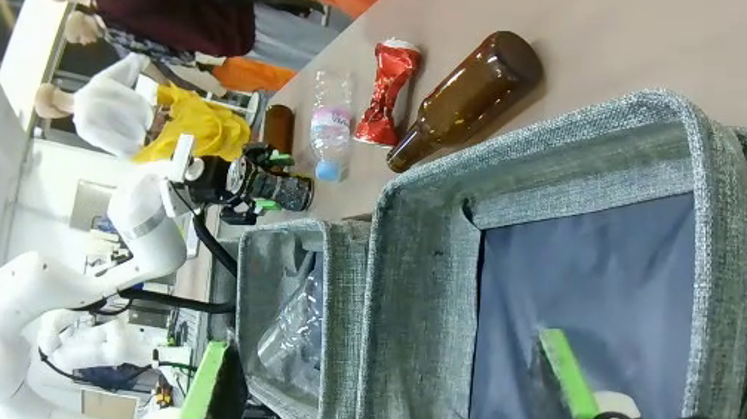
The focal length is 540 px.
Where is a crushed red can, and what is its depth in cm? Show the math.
Pixel: (386, 91)
Edge pixels: (376, 144), (401, 42)
Size in pixels = sqrt((401 - 376)**2 + (144 - 42)**2) = 105 px
Real size ~ 11.9 cm
Depth = focal length * real size / size in pixels = 540 * 11.9 / 105 = 61.2 cm
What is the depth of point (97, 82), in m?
2.250
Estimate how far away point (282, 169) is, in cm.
91.4
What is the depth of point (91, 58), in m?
5.194
